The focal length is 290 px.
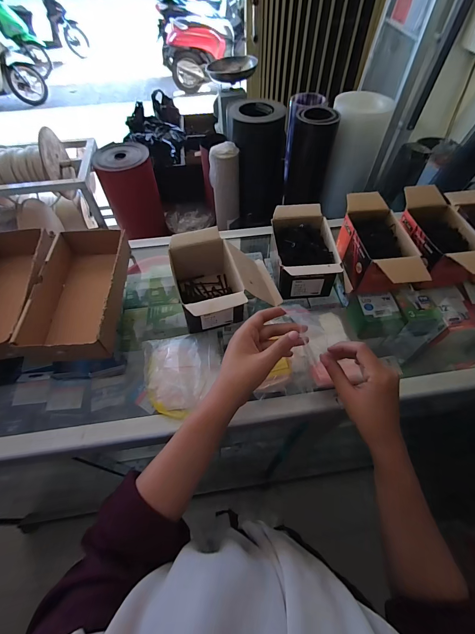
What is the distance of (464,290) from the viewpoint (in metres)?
0.516

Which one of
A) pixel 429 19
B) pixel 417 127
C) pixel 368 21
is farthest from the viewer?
pixel 368 21

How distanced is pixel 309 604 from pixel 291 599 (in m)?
0.014

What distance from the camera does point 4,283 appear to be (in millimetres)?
563

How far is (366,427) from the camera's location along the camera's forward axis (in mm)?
311

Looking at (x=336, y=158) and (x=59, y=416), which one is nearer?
(x=59, y=416)

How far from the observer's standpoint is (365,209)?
0.511 metres

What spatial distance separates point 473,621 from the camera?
3.288 feet

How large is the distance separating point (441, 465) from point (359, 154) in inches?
56.65

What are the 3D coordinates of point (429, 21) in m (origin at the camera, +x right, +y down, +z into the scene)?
(0.788, -1.207, 1.177)

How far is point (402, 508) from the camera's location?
310 mm

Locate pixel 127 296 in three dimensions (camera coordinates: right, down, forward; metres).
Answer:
(-0.242, -0.045, 0.633)

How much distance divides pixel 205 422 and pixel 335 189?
1398 mm

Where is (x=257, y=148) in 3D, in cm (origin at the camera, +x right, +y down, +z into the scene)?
(8.3, -71.5, 122.1)

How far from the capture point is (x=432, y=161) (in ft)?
2.898

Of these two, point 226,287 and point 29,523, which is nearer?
point 226,287

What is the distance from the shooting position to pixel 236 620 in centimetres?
20.0

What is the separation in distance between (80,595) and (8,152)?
1.502 metres

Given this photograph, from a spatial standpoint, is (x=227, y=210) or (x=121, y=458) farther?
(x=227, y=210)

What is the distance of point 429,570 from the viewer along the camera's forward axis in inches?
11.87

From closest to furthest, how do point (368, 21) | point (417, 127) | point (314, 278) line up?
point (314, 278)
point (417, 127)
point (368, 21)

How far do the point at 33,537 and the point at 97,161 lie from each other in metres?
1.659

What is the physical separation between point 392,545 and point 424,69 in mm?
1793
